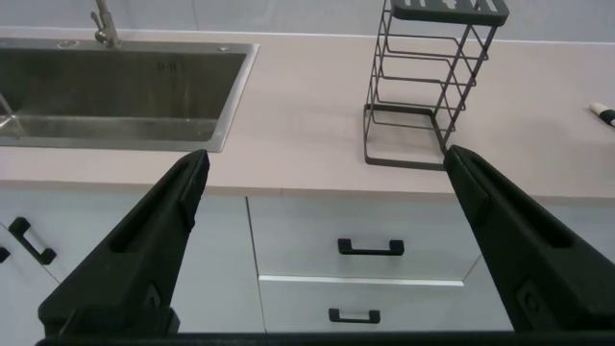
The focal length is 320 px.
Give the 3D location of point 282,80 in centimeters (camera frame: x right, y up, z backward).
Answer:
(-5.2, 19.8, -63.1)

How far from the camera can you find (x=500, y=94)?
2.063 ft

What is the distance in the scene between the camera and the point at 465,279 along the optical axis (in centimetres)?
56.7

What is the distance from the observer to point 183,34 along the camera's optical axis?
0.826m

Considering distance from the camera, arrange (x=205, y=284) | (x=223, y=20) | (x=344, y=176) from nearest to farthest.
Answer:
(x=344, y=176) → (x=205, y=284) → (x=223, y=20)

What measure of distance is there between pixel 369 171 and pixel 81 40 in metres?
0.791

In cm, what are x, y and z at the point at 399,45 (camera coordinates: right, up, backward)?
(24.2, 35.4, -83.0)

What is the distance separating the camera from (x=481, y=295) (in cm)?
60.8

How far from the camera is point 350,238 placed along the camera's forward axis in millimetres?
490

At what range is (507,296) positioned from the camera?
0.090 metres

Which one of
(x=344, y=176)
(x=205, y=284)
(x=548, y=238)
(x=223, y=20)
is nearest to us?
(x=548, y=238)

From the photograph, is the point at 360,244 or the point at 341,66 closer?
the point at 360,244

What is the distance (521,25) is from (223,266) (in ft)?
3.245

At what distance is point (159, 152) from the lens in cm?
44.6

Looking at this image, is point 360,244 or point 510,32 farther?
point 510,32

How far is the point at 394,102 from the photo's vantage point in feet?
1.913

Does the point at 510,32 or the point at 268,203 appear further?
the point at 510,32

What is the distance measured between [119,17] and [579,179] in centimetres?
104.1

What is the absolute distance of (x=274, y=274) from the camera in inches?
21.97

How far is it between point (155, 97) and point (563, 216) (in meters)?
0.862

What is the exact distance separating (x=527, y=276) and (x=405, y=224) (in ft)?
1.305

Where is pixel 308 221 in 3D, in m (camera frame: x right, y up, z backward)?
(0.001, -0.062, -0.463)

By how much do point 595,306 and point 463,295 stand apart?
62.2cm
